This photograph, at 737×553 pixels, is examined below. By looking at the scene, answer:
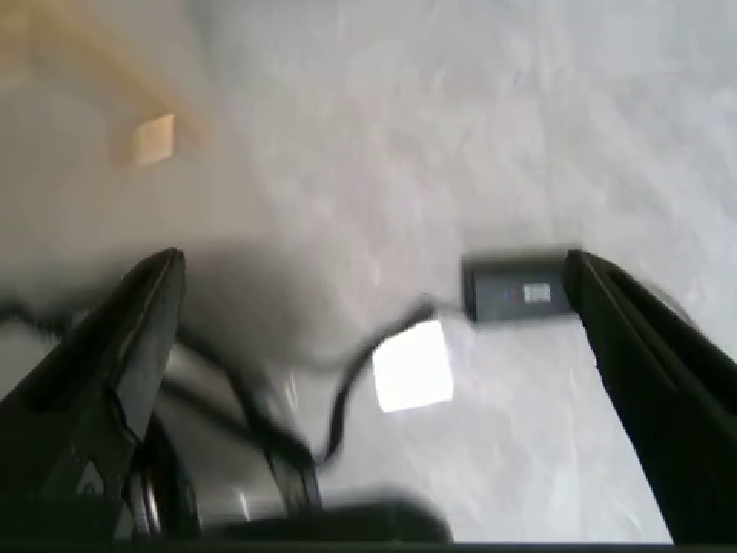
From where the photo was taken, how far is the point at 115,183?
72.2 centimetres

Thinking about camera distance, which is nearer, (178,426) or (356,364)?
(178,426)

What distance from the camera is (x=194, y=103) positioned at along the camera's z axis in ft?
2.375

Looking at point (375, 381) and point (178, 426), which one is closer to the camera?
point (178, 426)

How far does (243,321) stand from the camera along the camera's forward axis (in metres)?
0.765

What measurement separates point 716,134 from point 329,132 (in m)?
0.610

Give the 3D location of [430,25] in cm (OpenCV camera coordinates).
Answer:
(9.2, -37.9, 75.9)

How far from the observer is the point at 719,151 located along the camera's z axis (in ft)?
2.691

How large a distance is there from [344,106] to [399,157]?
0.112 metres

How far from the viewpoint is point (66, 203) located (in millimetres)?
719

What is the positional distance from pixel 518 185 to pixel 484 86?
15.9 cm

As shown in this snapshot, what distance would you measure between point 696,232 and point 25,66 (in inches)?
41.51

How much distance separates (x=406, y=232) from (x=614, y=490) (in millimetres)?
576

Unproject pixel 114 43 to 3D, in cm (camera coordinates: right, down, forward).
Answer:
(-37.1, -34.0, 70.7)

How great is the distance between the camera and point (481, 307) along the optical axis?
79.1cm

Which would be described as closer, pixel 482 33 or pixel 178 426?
pixel 178 426

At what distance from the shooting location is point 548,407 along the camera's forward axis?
2.776 ft

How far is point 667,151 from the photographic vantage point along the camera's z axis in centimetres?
81.1

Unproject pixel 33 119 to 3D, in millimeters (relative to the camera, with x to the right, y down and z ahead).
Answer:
(-494, -232, 706)

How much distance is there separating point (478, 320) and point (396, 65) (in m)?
0.409

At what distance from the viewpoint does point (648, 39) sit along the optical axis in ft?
2.630
